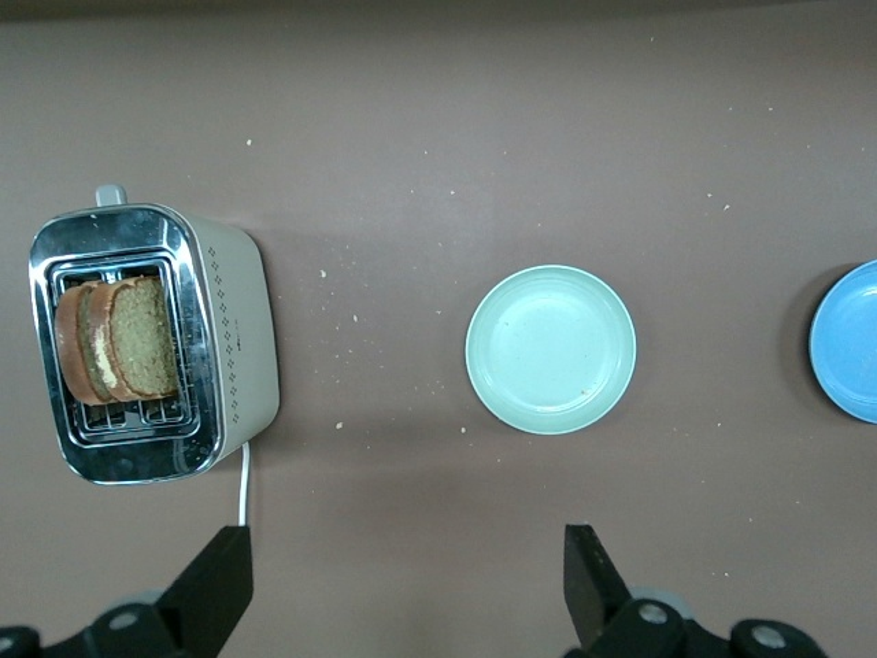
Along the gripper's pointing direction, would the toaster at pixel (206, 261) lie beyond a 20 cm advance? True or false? True
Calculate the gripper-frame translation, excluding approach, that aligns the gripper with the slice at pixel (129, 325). Left: 25.0 cm / up: 4.6 cm
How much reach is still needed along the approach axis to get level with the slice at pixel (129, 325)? Roughly 27.8 cm
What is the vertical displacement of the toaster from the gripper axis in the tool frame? Up: 10.1 cm
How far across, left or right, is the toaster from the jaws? Left: 20.3 cm
